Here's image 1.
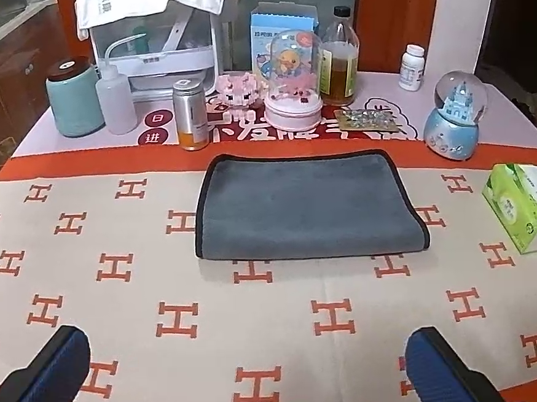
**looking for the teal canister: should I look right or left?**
left

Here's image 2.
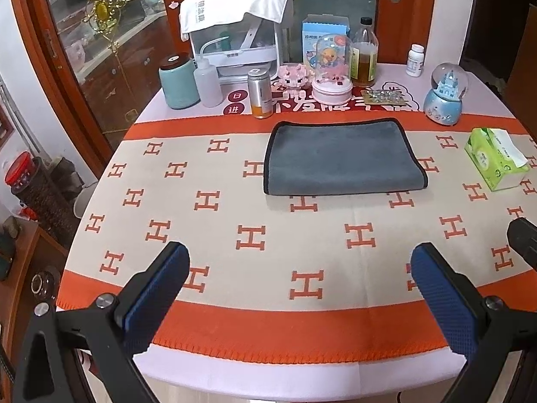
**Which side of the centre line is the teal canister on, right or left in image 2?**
left

